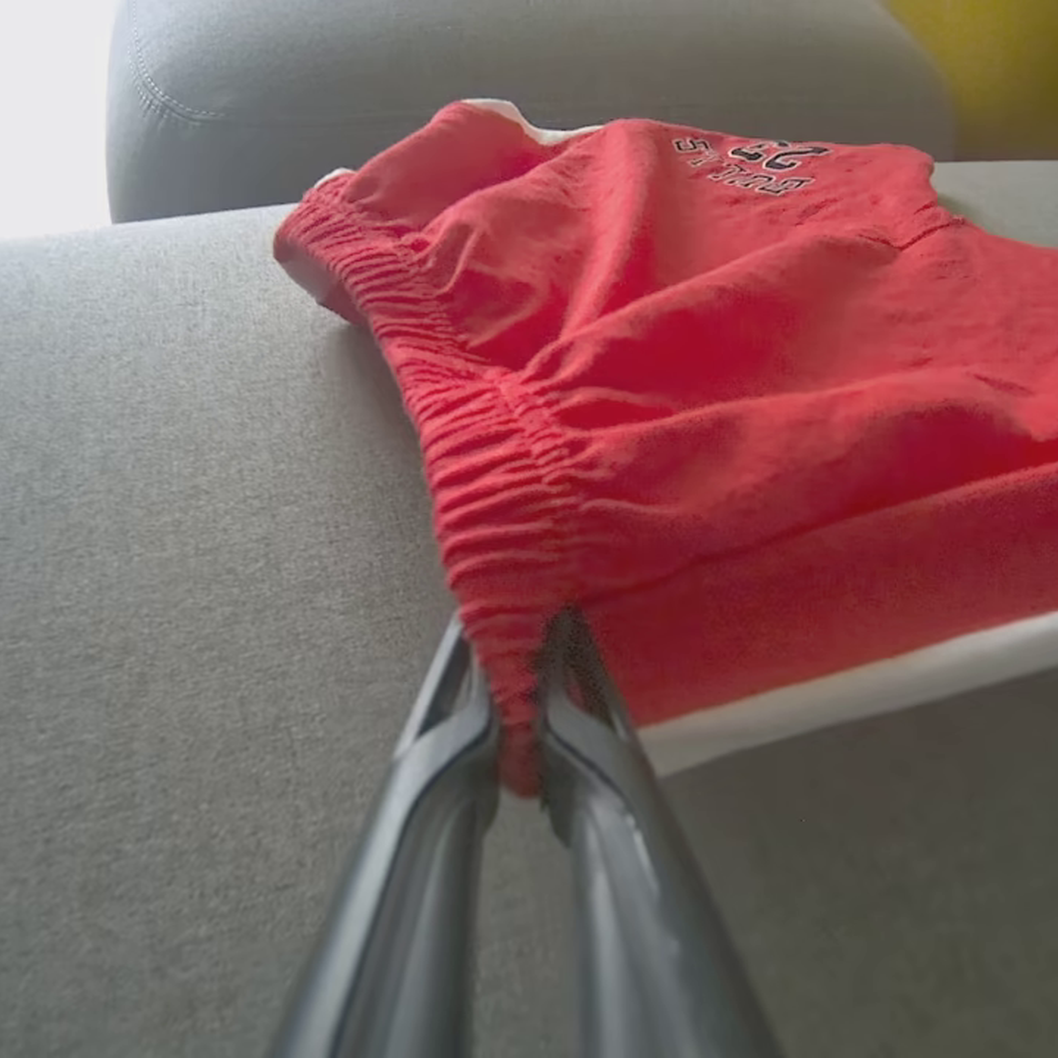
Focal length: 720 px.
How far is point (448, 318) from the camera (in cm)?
17.2
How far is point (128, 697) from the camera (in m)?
0.158
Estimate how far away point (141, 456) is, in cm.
19.9
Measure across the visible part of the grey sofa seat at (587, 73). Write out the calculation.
Physical size ≈ 53.8 cm
Opposite edges: (109, 111), (917, 48)
Size in the image = √((917 − 109)² + (111 − 48)²) = 810 px
